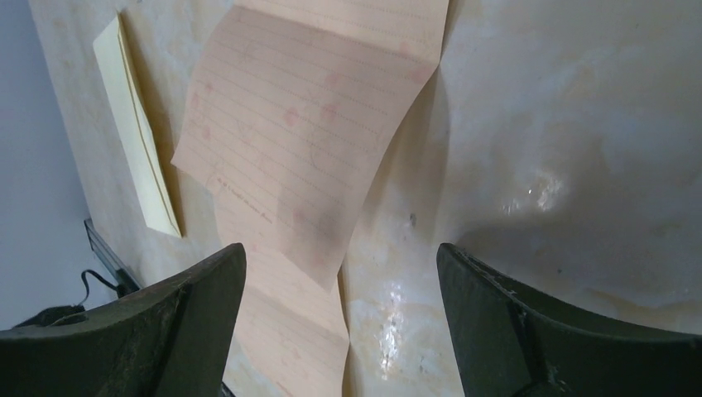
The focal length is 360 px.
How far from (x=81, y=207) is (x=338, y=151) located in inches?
32.52

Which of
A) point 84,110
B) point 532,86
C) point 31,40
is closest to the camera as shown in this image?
point 532,86

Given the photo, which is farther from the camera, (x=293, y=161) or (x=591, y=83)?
(x=293, y=161)

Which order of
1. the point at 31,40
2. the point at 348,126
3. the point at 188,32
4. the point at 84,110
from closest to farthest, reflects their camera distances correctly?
the point at 348,126, the point at 188,32, the point at 84,110, the point at 31,40

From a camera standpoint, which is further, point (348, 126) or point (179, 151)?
point (179, 151)

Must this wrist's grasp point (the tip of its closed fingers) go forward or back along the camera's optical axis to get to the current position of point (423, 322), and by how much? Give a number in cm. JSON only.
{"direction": "forward", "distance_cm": 2.7}

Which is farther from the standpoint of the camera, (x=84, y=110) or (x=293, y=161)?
(x=84, y=110)

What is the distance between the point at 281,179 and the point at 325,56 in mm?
59

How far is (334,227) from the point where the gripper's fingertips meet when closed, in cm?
1.0

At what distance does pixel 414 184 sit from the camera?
0.514 feet

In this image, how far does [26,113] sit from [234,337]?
624 millimetres

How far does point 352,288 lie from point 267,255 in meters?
0.082

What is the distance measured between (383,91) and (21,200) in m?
0.833

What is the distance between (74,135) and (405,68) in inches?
26.58

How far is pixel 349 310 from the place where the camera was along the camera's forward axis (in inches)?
8.42

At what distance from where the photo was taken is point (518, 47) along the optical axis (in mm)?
114

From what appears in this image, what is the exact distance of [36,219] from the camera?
2.293ft

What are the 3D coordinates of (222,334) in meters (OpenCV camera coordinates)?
(-0.043, 0.045, 0.119)

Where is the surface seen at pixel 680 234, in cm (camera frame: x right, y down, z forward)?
(9.3, 0.9, 10.0)

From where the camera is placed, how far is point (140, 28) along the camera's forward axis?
1.000 feet

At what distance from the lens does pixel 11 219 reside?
671 mm

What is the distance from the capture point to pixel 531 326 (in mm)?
74

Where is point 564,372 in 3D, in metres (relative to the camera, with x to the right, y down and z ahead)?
(0.038, 0.031, 0.063)

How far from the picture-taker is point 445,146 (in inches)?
5.56

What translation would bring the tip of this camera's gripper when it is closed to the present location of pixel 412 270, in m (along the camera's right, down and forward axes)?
(0.033, 0.013, 0.022)

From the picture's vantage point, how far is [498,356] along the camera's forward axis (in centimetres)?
9.0

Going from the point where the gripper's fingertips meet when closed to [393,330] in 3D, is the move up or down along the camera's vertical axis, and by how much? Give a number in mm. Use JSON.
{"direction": "down", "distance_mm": 49}
